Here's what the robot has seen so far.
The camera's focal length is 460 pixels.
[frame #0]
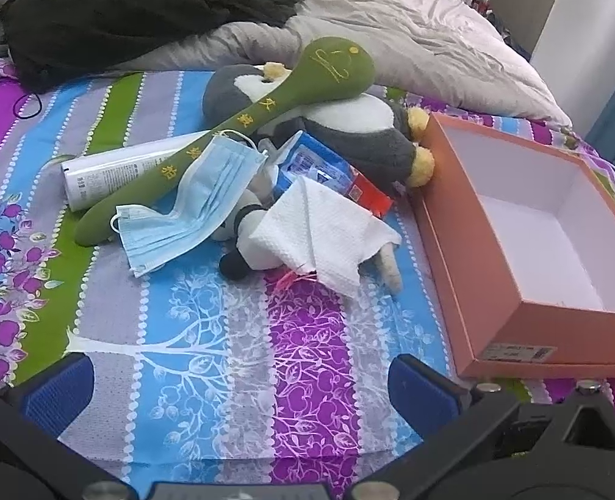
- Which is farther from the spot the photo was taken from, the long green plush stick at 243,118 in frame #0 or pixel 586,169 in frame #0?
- Pixel 586,169 in frame #0
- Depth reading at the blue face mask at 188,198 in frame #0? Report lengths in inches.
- 18.7 inches
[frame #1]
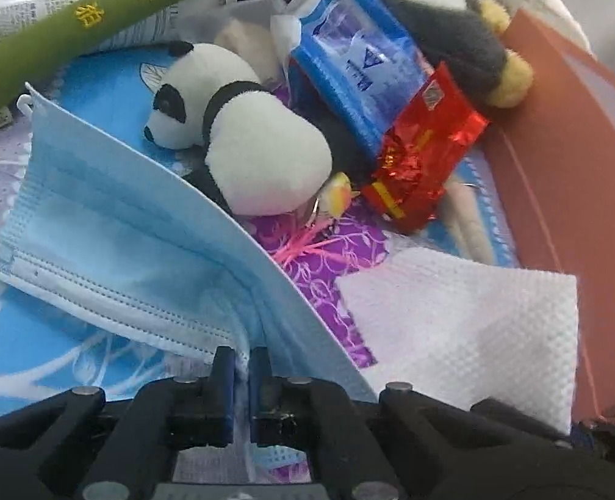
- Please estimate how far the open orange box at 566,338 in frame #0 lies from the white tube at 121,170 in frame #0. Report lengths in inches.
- 19.9 inches
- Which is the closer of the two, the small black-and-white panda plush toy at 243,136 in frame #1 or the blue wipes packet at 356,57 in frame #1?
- The small black-and-white panda plush toy
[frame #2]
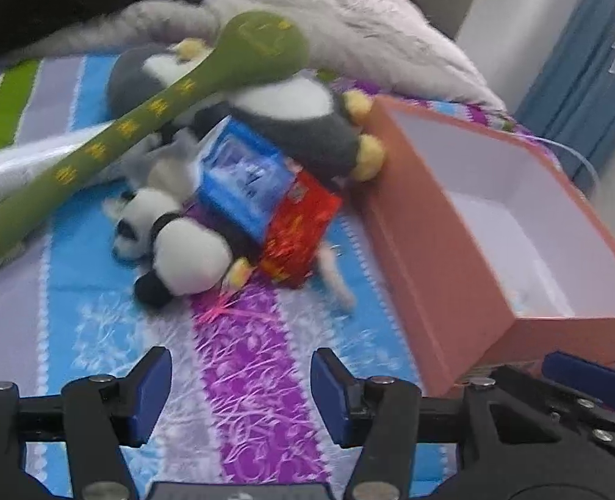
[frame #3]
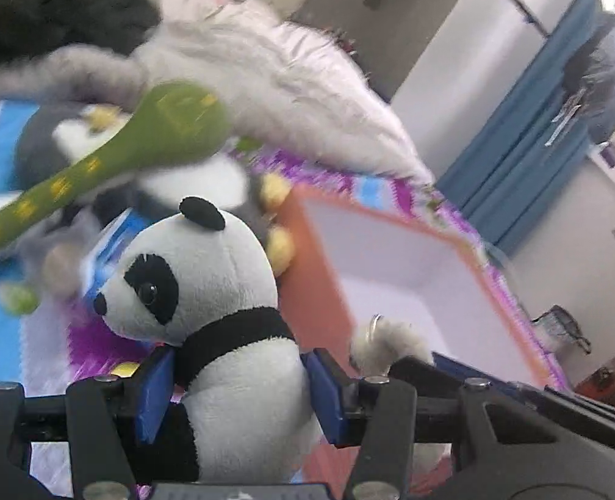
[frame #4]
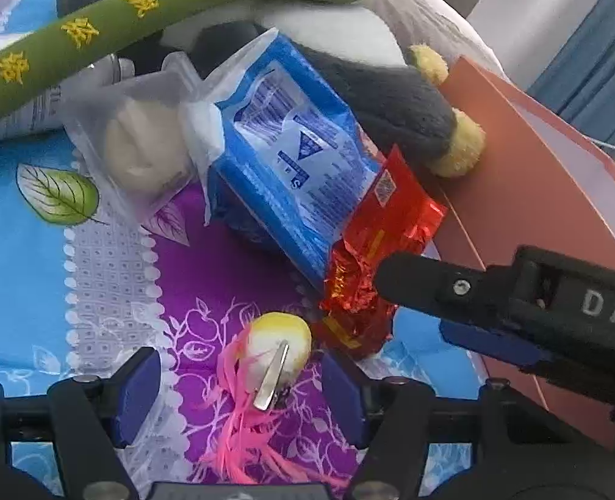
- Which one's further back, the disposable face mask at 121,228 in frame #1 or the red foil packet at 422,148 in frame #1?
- The red foil packet
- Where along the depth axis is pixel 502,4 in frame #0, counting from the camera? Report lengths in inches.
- 77.0 inches
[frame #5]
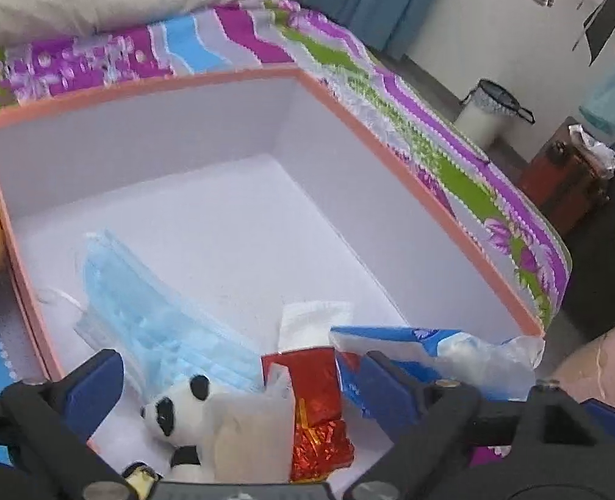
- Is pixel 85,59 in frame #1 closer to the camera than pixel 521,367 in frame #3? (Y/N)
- Y
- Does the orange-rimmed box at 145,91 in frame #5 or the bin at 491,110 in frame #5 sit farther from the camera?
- The bin
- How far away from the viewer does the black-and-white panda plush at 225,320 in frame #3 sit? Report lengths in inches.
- 5.6 inches
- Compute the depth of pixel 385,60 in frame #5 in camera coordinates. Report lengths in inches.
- 85.5 inches
